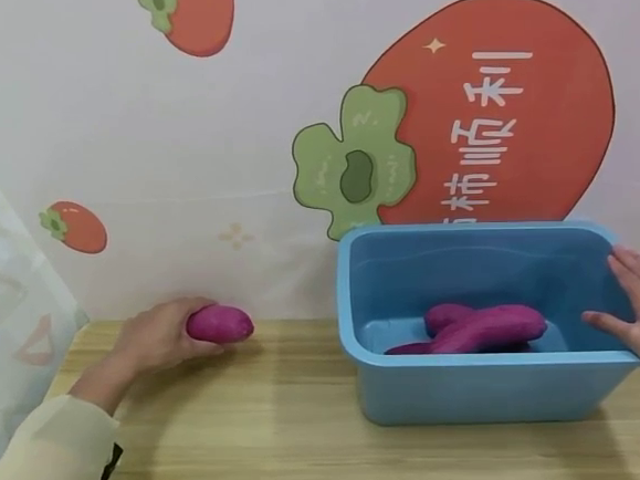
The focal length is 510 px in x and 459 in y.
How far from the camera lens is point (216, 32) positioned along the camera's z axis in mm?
428

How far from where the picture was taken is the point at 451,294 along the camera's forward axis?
27.76 inches

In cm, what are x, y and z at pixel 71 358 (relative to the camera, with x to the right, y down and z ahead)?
(-33.6, 17.8, 70.7)

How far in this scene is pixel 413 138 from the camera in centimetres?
54.2

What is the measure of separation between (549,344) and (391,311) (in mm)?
223

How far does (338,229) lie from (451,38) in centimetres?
26.7

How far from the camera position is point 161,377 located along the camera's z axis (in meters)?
0.694

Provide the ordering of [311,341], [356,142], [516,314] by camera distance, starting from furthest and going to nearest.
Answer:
[311,341], [516,314], [356,142]

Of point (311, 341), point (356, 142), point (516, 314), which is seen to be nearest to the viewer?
point (356, 142)

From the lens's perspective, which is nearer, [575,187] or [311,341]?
[575,187]

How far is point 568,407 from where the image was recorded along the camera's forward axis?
1.869 feet

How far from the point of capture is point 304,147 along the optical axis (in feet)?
1.763

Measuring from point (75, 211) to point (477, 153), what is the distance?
1.483ft

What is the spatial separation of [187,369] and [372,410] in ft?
0.870

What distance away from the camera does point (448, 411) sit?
22.44 inches

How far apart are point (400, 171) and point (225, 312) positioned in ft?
0.936

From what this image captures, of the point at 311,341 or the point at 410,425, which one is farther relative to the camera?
the point at 311,341

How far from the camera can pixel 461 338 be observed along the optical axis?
0.587 m

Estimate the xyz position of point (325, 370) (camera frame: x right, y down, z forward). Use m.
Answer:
(0.008, 0.190, 0.664)

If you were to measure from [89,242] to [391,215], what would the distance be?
0.362 m

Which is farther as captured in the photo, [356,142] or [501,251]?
[501,251]

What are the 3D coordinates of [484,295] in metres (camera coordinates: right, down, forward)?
(0.227, 0.084, 0.693)

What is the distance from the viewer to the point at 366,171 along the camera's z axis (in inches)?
22.55
